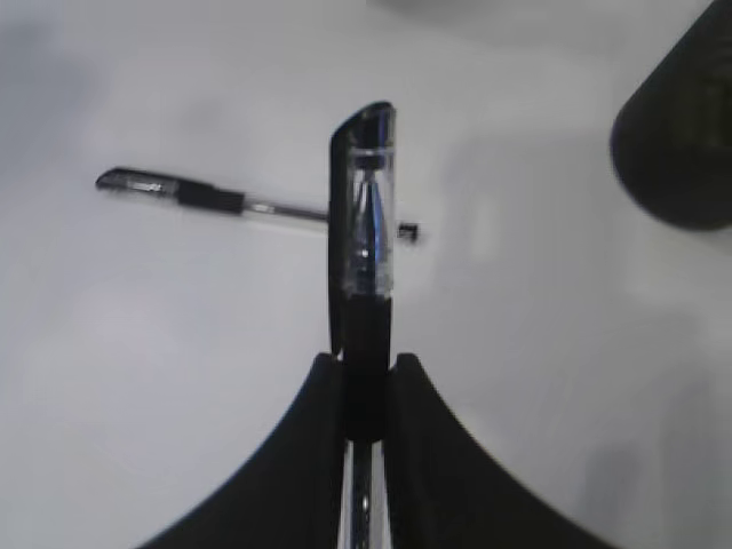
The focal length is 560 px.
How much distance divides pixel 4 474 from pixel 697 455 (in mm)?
290

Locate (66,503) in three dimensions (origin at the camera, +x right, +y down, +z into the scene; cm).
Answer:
(-12.2, 10.2, 23.0)

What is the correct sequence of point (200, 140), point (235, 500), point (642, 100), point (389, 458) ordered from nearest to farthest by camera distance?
point (235, 500) < point (389, 458) < point (642, 100) < point (200, 140)

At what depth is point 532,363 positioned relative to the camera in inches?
9.83

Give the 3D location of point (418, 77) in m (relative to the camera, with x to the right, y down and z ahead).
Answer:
(0.026, -0.091, 0.290)

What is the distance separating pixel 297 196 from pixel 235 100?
2.43 inches

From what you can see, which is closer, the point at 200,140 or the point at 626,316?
the point at 626,316

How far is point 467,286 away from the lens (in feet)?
0.85

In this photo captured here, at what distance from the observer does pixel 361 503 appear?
0.409 ft

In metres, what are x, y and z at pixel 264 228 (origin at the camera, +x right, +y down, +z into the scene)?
(-0.049, -0.012, 0.266)

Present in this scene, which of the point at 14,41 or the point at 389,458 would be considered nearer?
the point at 389,458

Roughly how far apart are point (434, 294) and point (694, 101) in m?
0.13

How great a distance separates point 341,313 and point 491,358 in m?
0.15

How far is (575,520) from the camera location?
231mm

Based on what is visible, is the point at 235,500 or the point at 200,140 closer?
the point at 235,500

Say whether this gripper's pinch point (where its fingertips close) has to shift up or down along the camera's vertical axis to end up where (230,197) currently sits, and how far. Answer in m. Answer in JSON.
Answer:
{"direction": "up", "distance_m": 0.051}

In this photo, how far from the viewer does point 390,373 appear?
4.13 inches

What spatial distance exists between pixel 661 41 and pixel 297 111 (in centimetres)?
19.4

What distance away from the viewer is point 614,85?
0.29m

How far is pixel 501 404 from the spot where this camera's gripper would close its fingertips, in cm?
14.2

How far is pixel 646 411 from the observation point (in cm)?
24.5

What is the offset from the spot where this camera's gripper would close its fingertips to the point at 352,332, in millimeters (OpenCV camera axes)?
(-2, -9, -8)

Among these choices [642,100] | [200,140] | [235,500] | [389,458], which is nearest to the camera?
[235,500]

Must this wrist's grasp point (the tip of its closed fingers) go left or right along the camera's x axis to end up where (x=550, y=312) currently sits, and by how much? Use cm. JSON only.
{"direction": "right", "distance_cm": 8.4}

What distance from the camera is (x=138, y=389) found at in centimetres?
24.3

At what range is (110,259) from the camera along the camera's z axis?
26.0 centimetres

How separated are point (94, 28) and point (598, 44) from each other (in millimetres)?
264
